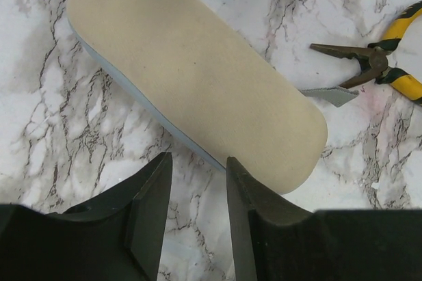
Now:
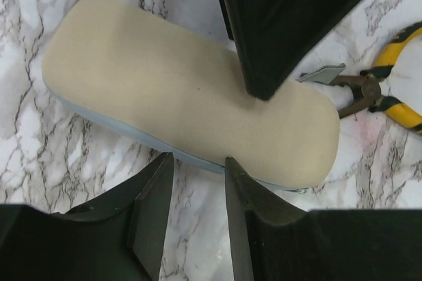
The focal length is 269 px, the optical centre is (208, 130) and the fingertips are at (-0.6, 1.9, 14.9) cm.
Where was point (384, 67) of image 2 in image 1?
[391, 40]
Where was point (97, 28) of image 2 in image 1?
out of view
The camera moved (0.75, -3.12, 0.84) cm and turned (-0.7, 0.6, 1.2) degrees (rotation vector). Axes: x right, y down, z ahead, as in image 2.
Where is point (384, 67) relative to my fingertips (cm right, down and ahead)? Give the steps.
Match in image 1: (391, 40)
Lens distortion: small
Corrected for the turn = (391, 40) rotated by (0.7, -0.6, -1.2) degrees = (386, 33)
Shift in y = 33 − 67 = -34 px
Pixels from centre = 33 − 130 = -97 px
Depth = (focal length × move down − pixels from centre × move ahead) ÷ shift = (269 × (-3.12) − (-97) × 0.84) ÷ (-34) = (-839.28 − (-81.48)) ÷ (-34) = -757.8 ÷ (-34) = 22.3 cm
Right of the camera ≈ 14.8 cm
Down from the camera ≈ -5.3 cm
Offset = (right, down, depth) − fingertips = (14.8, -5.3, 22.3) − (-0.6, 1.9, 14.9) = (15.4, -7.2, 7.4) cm
Between the fingers? no
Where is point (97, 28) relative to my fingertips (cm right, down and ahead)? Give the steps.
Match in image 1: out of view, so can't triangulate
Depth ≈ 14.3 cm
Right of the camera = (x − centre x) × depth ÷ focal length = (97 − 208) × 14.3 ÷ 269 = -5.9 cm
Down from the camera = (y − centre y) × depth ÷ focal length = (28 − 130) × 14.3 ÷ 269 = -5.4 cm
Offset = (right, down, depth) − fingertips = (-5.9, -5.4, 14.3) − (-0.6, 1.9, 14.9) = (-5.3, -7.3, -0.6) cm
Between the fingers? no
